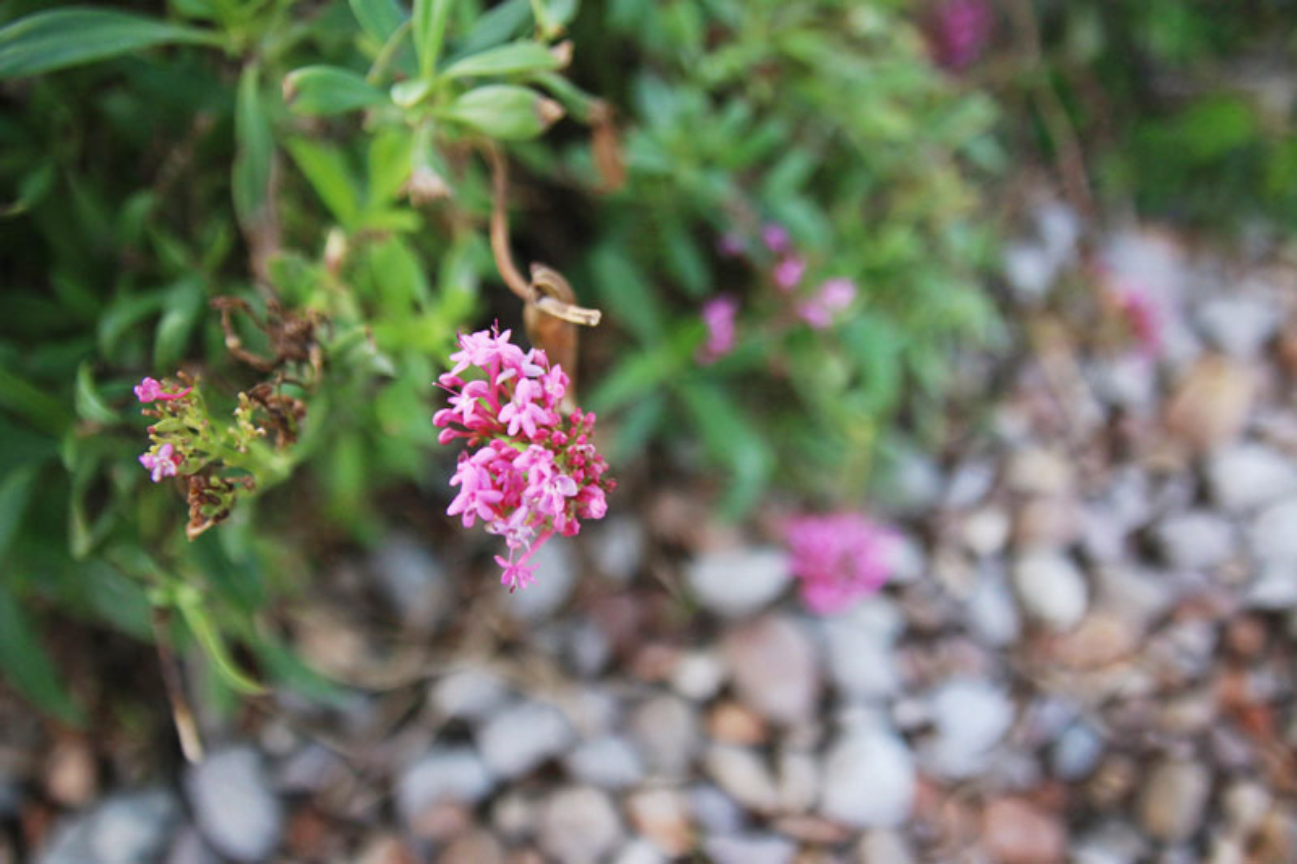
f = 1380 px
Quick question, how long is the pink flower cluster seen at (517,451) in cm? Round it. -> 5
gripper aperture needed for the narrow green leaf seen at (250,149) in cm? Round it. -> 1
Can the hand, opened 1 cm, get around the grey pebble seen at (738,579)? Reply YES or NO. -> NO.
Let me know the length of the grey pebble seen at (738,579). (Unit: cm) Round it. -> 4
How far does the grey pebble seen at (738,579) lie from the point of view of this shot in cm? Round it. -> 47
